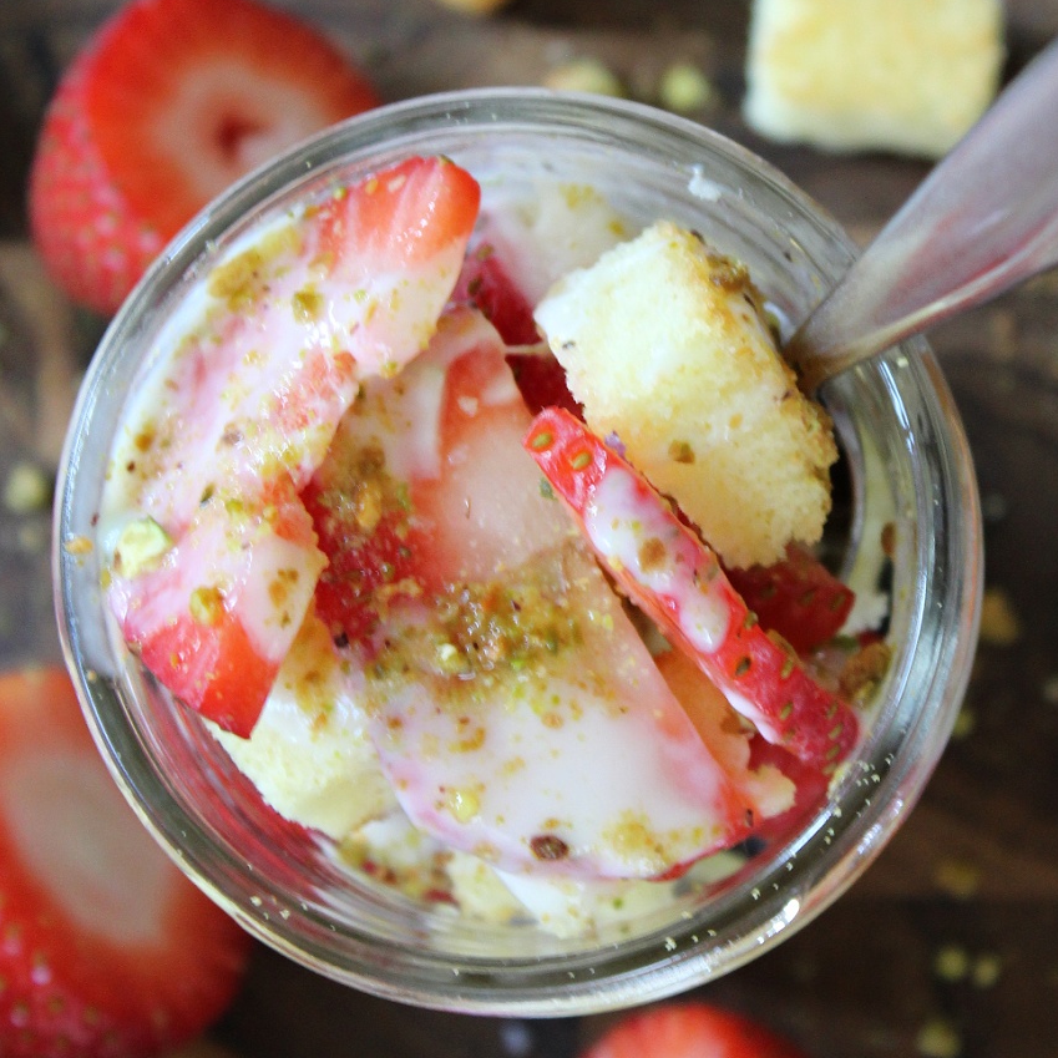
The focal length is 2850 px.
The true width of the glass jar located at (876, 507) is 8.0 cm.
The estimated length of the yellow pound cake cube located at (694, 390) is 2.8 cm.
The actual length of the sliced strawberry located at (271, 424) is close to 4.6 cm.
